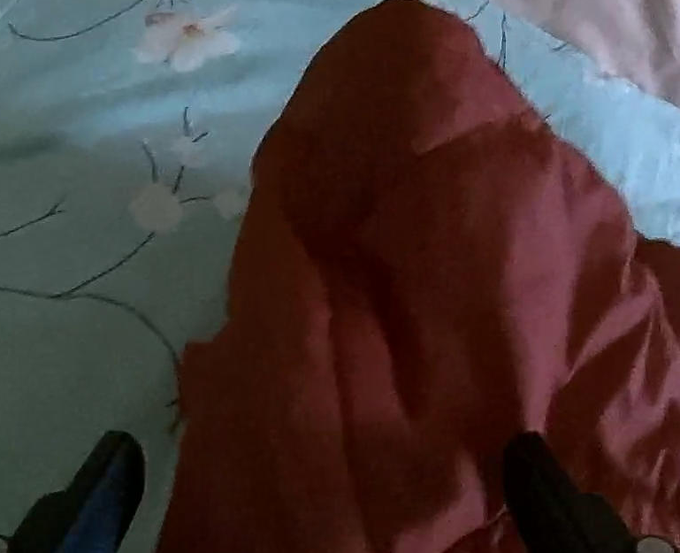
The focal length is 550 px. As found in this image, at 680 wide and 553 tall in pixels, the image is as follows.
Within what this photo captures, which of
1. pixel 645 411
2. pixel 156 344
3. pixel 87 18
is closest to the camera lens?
pixel 645 411

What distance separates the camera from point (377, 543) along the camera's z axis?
0.332 ft

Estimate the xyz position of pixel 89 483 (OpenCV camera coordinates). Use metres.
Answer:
(-0.044, 0.036, 0.083)

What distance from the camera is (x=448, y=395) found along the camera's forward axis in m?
0.121

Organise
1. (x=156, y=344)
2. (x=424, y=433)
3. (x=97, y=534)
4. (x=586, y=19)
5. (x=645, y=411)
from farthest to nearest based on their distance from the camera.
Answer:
1. (x=586, y=19)
2. (x=156, y=344)
3. (x=645, y=411)
4. (x=424, y=433)
5. (x=97, y=534)

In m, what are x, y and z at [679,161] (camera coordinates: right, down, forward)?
(0.321, -0.110, 0.431)

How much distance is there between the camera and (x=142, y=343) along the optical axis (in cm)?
21.8

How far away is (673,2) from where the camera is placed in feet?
1.236

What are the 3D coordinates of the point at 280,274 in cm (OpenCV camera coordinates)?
(-1.5, 0.0, 13.4)

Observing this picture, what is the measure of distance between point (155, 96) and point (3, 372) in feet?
0.575

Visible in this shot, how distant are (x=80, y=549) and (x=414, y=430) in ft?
0.243

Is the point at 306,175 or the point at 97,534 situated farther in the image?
the point at 306,175

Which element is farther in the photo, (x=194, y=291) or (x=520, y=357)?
(x=194, y=291)

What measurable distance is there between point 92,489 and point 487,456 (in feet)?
0.277

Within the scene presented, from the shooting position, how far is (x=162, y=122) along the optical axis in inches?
10.94

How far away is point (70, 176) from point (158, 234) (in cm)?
5.6

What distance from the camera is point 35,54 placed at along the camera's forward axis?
0.871 ft

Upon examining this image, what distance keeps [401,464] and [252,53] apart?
0.941ft

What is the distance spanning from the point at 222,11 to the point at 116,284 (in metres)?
0.208

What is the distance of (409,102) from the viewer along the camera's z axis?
0.449 feet

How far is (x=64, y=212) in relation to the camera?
0.230 m

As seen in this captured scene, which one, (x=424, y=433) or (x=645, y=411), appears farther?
(x=645, y=411)

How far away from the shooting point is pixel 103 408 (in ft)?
0.643
